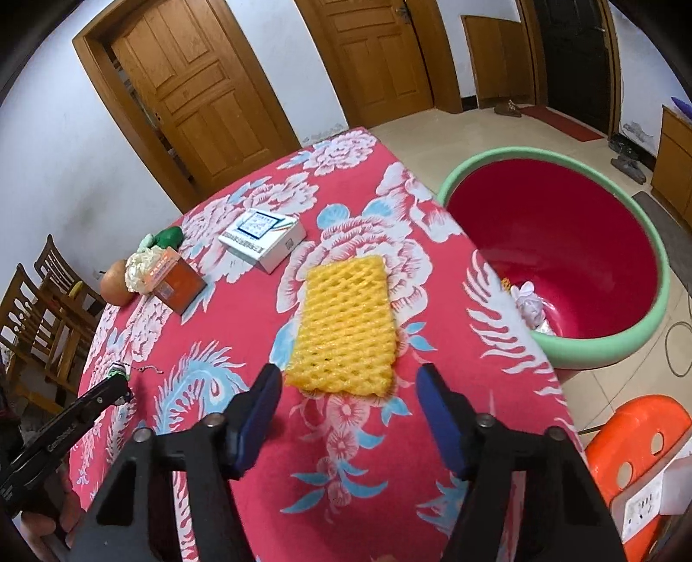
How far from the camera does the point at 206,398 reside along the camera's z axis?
161 mm

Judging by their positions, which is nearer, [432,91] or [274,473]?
[274,473]

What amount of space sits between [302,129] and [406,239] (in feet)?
5.698

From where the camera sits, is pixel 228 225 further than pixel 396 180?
Yes

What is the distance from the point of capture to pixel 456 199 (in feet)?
0.795

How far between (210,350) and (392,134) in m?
1.925

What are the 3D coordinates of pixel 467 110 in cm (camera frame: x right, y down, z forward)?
(100.2, -157.3, 161.8)

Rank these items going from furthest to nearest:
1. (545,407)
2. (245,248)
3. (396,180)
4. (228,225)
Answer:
(228,225), (396,180), (245,248), (545,407)

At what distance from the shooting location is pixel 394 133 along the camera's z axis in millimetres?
1609

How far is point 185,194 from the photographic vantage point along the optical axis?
158.6 cm

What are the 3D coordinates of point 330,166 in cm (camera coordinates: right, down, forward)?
(-2.1, -16.7, 30.1)

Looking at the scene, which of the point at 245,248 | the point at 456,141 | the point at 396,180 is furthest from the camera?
the point at 456,141

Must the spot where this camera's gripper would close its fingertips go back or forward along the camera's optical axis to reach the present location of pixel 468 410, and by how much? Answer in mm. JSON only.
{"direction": "back", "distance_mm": 52}

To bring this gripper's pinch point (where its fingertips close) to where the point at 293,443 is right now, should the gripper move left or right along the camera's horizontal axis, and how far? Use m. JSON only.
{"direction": "left", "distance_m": 0.030}

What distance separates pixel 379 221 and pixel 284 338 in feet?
0.383

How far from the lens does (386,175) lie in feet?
0.812

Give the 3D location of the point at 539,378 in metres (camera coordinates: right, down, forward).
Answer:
(0.095, 0.039, 0.103)

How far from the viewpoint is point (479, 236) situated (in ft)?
0.978

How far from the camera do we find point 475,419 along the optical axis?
72 mm

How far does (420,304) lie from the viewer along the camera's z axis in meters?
0.151

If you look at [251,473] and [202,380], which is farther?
[202,380]

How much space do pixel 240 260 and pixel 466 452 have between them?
242 mm

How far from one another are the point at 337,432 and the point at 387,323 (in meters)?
0.063

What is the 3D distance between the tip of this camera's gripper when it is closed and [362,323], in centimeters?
2.9

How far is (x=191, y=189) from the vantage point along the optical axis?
1.681m

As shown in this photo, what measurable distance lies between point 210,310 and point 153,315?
11.3 centimetres

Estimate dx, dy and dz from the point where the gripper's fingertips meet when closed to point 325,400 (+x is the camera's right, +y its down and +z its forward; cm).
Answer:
(-1.2, 1.8, 0.7)
